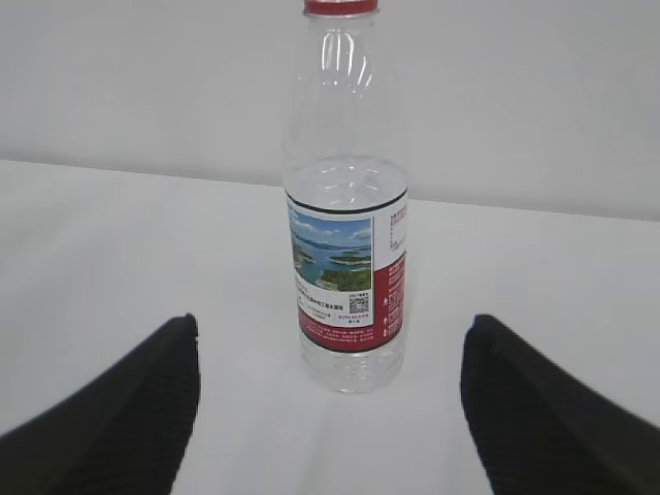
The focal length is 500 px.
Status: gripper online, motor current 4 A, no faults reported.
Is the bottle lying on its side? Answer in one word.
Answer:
No
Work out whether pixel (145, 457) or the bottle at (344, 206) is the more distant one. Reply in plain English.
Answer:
The bottle at (344, 206) sits farther back.
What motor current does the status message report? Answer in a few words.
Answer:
4 A
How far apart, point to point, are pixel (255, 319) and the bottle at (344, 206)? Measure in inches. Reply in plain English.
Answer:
It's about 6.4 inches.
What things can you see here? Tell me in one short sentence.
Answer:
A clear plastic bottle with a red cap stands on a white surface, with two dark gripper fingers in front.
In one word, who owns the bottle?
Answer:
Unknown
